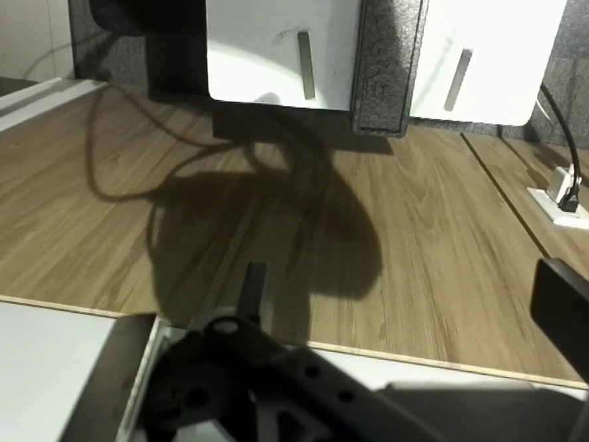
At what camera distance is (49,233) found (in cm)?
60.6

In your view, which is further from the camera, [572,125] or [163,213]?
[572,125]

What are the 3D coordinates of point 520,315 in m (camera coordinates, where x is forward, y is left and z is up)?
(0.539, -0.257, -0.108)

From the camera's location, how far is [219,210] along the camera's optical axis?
702mm

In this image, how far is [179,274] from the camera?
555mm

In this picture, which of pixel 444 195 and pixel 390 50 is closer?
pixel 390 50

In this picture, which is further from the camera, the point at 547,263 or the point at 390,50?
the point at 390,50

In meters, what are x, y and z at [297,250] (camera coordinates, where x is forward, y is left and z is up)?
(0.623, -0.005, -0.038)

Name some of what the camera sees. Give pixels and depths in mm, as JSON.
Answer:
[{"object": "duster", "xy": [388, 68], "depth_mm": 409}, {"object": "plug", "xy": [560, 183], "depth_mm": 821}, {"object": "white slotted panel", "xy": [491, 29], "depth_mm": 399}]

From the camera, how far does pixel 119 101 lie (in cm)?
116.3

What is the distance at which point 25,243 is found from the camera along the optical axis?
58.0 cm

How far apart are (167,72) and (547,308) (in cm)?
126.2

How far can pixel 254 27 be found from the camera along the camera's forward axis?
44.0 cm

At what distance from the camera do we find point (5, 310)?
0.473 meters

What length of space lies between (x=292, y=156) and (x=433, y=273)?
430 mm

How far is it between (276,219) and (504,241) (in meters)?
0.336

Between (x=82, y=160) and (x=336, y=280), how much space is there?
1.651ft

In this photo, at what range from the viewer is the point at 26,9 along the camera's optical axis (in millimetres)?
1256
